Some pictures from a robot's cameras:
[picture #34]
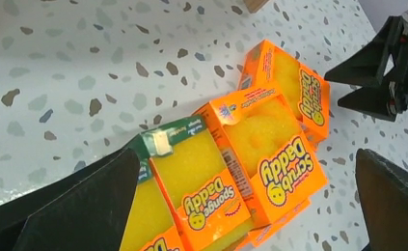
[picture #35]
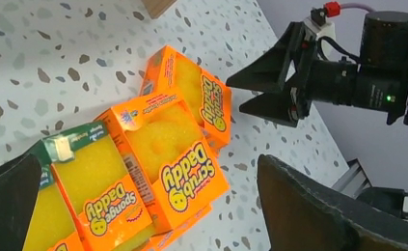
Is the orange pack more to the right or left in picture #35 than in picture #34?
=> left
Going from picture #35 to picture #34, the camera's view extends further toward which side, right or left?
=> left
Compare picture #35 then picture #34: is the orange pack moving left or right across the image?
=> right
